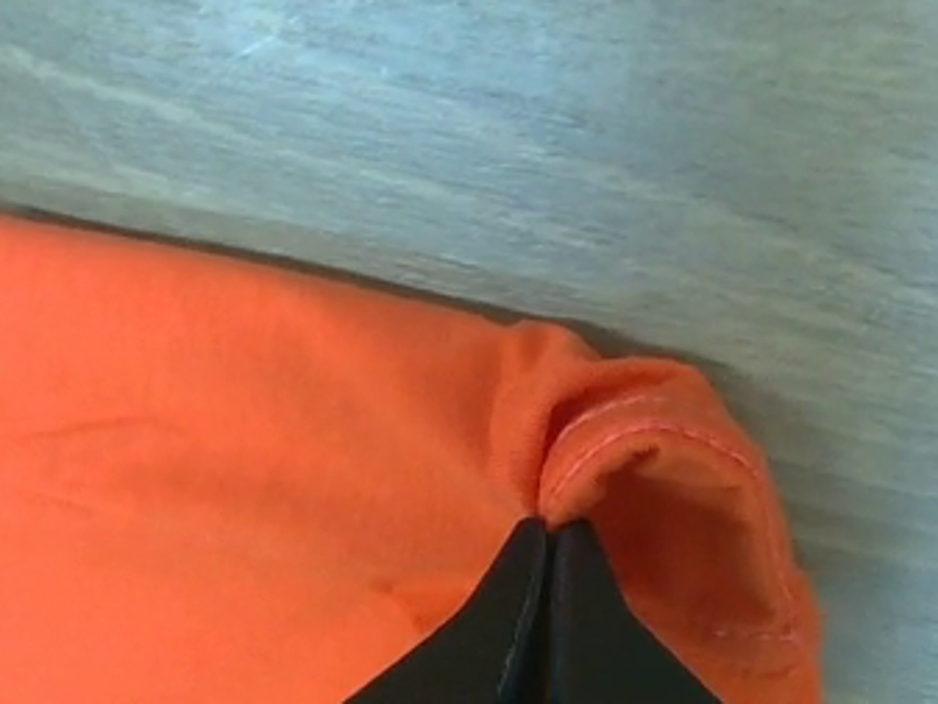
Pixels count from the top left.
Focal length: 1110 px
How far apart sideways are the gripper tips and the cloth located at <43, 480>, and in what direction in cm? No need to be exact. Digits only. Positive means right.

-9

